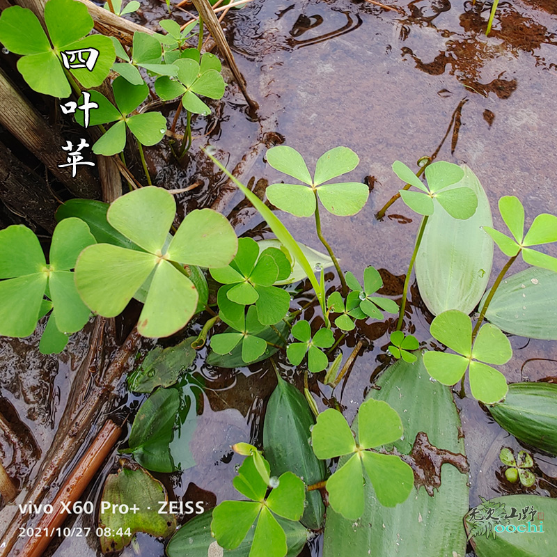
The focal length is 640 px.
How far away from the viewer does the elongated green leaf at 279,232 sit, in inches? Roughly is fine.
7
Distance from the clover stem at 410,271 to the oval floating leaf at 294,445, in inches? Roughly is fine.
3
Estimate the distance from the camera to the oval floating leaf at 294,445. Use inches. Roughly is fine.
8
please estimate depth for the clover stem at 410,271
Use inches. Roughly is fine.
8
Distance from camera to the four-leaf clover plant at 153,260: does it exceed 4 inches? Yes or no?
Yes
